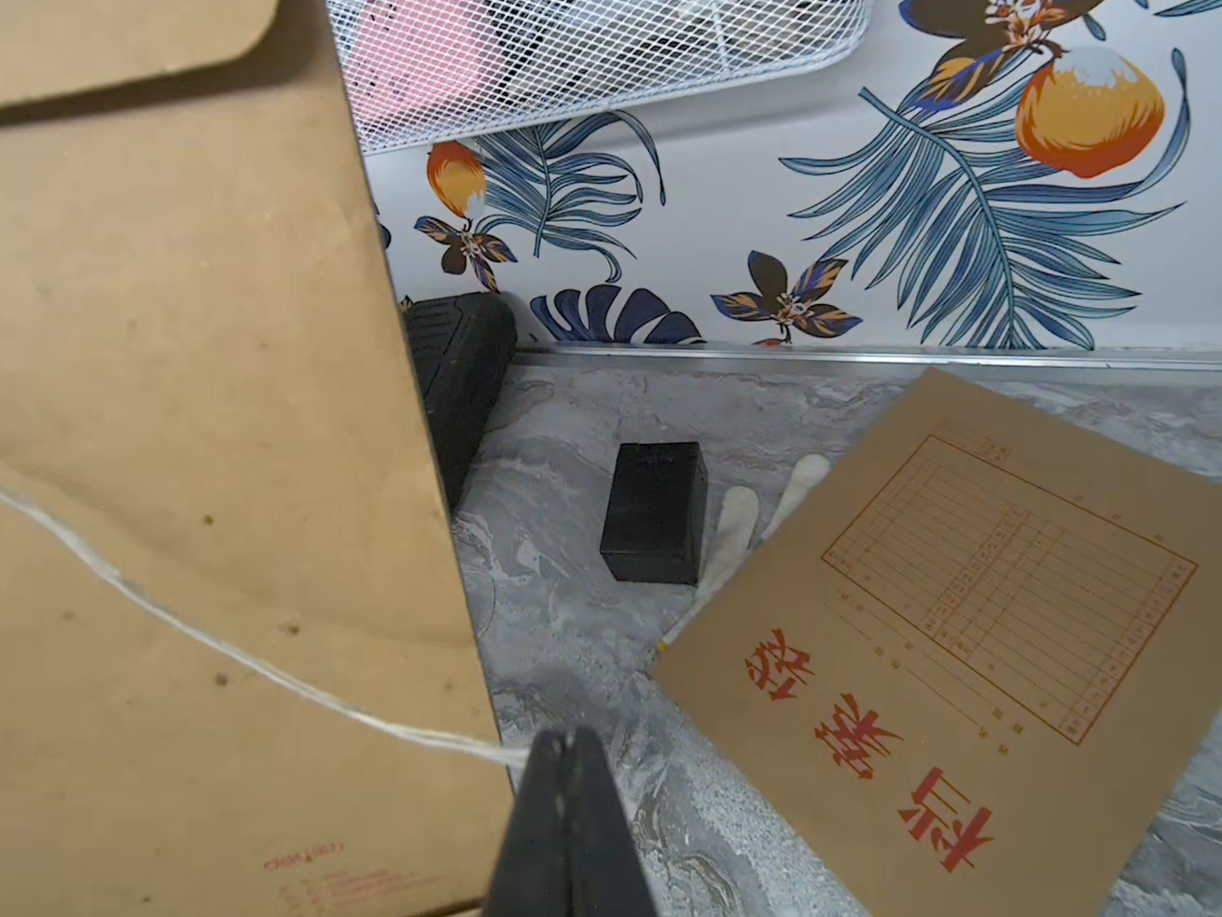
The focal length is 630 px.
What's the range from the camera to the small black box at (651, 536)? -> It's 48.5 cm away.
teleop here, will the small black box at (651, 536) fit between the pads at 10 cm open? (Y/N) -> Y
